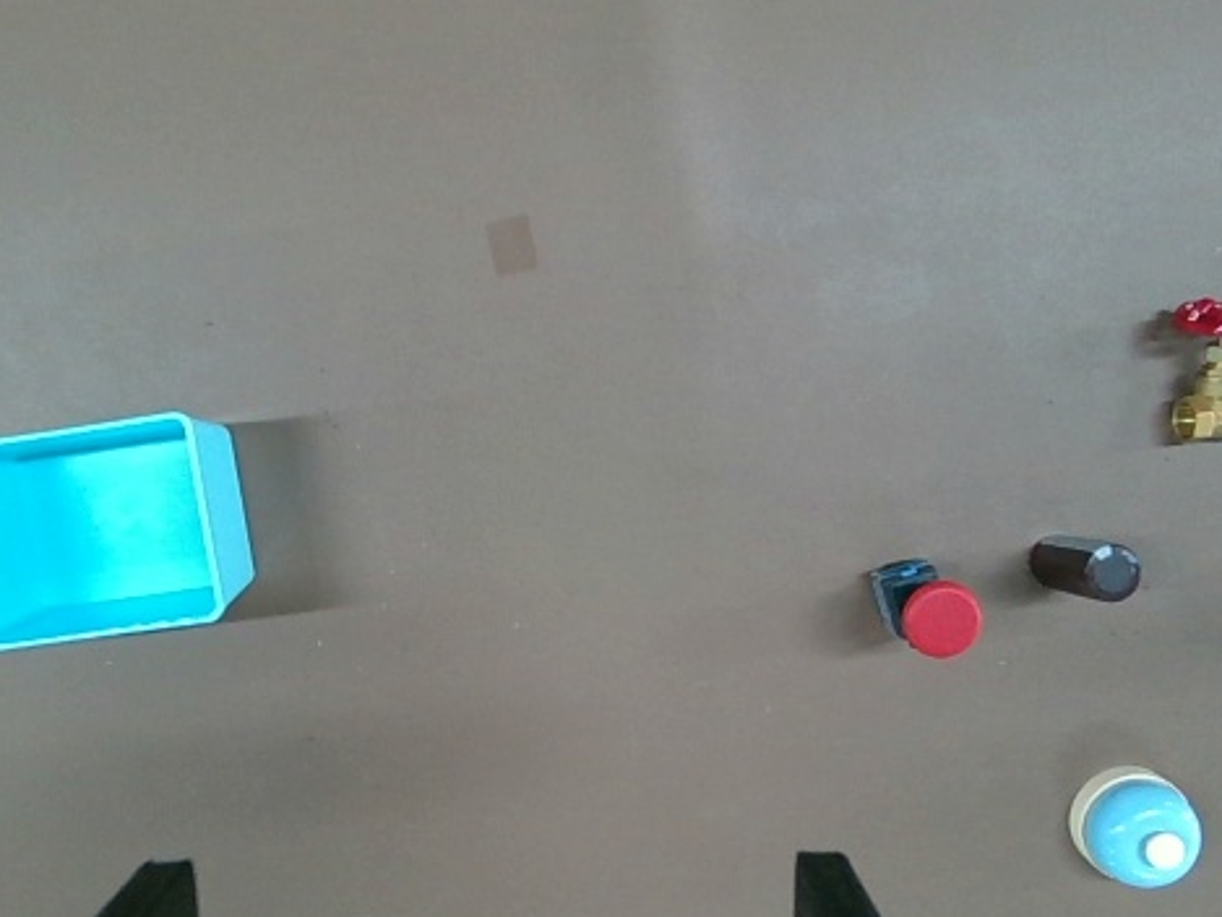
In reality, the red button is 0.038 m wide.
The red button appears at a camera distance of 0.493 m.
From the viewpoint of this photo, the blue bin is 0.585 m away.
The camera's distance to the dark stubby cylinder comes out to 0.522 m.
